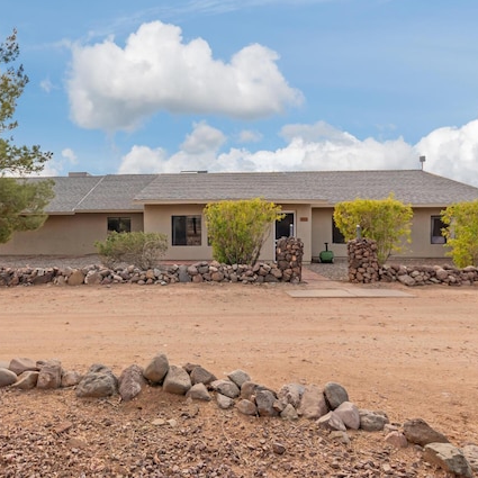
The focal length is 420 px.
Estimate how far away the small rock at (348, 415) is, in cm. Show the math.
Endpoints: (339, 405), (359, 428)
Real size ≈ 22.6 cm
Size in pixels = √((359 - 339)² + (428 - 405)²) = 30 px
Depth = focal length · real size / size in pixels = 420 · 22.6 / 30 = 316.4 cm
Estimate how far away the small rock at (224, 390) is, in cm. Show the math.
Endpoints: (211, 382), (239, 394)
Real size ≈ 25.3 cm
Size in pixels = √((239 - 211)² + (394 - 382)²) = 30 px
Depth = focal length · real size / size in pixels = 420 · 25.3 / 30 = 354.2 cm
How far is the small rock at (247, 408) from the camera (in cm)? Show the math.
Endpoints: (235, 407), (256, 407)
Real size ≈ 16.2 cm
Size in pixels = 256 - 235 = 21 px
Depth = focal length · real size / size in pixels = 420 · 16.2 / 21 = 324.0 cm
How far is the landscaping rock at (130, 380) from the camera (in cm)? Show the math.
Endpoints: (131, 365), (131, 400)
Real size ≈ 29.9 cm
Size in pixels = 400 - 365 = 35 px
Depth = focal length · real size / size in pixels = 420 · 29.9 / 35 = 358.8 cm
